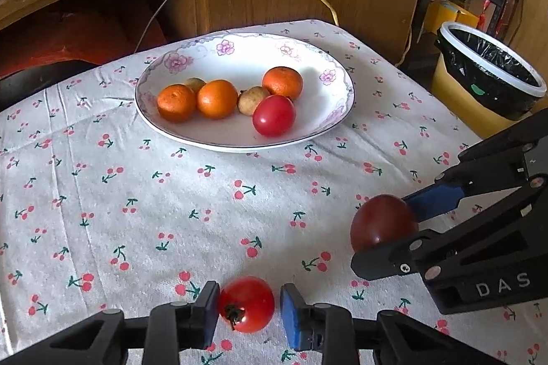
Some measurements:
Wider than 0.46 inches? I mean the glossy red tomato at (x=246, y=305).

yep

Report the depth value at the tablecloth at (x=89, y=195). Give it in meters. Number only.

0.206

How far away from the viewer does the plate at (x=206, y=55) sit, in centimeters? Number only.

28.3

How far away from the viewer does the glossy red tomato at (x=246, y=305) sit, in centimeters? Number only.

14.2

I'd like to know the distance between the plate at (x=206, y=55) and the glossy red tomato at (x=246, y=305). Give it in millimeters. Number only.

255

